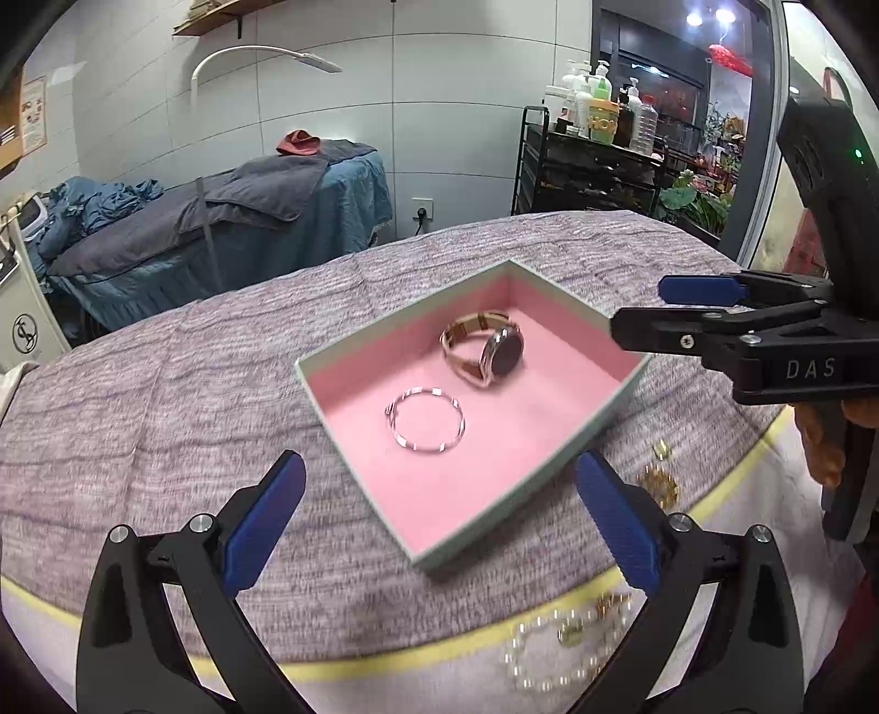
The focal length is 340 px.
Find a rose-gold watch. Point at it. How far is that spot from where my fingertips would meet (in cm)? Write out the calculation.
Where the fingertips would meet: at (438, 442), depth ≈ 13.1 cm
Rose-gold watch: at (501, 353), depth ≈ 23.3 cm
Ahead = object depth - fingertip depth = 23.3 - 13.1 = 10.2 cm
Right of the fingertips ≈ 4.4 cm
Down from the fingertips ≈ -3.6 cm
Distance = sqrt(ahead^2 + right^2 + down^2) = sqrt(10.2^2 + 4.4^2 + (-3.6)^2) = 11.7 cm
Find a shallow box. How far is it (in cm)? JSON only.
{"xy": [535, 420], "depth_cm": 22.6}
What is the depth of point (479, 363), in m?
0.234
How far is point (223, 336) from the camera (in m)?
0.302
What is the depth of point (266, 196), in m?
0.635
